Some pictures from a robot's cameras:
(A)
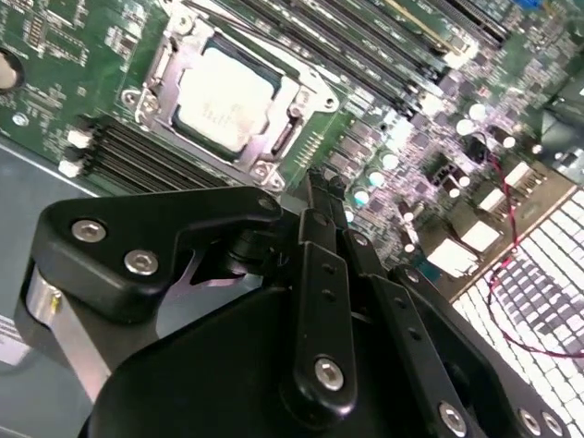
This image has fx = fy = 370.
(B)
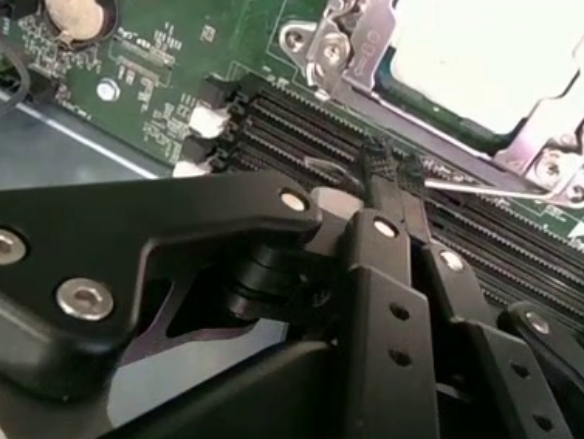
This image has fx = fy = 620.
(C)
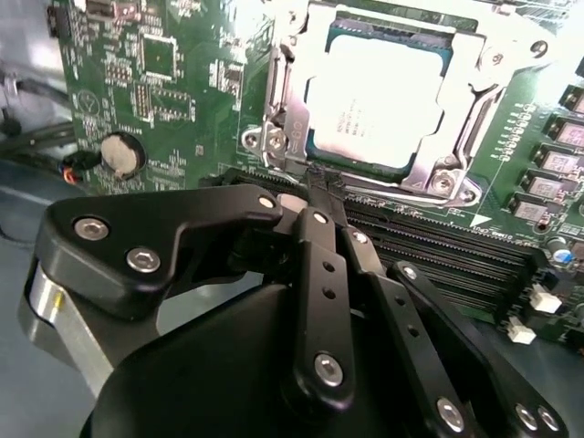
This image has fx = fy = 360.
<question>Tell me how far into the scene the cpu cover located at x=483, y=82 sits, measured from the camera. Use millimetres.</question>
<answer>122 mm</answer>
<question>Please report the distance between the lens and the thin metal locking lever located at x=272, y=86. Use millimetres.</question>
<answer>141 mm</answer>
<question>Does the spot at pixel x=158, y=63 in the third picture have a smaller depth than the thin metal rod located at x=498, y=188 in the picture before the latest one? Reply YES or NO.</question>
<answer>YES</answer>
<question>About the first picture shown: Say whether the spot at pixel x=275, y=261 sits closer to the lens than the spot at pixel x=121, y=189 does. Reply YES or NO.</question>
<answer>YES</answer>
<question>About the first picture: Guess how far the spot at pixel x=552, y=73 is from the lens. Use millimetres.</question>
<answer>181 mm</answer>
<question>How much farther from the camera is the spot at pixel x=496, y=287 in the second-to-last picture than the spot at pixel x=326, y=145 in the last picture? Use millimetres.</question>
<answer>52 mm</answer>
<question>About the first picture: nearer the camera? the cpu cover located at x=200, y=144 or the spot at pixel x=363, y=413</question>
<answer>the spot at pixel x=363, y=413</answer>
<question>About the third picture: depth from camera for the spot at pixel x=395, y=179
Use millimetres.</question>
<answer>147 mm</answer>
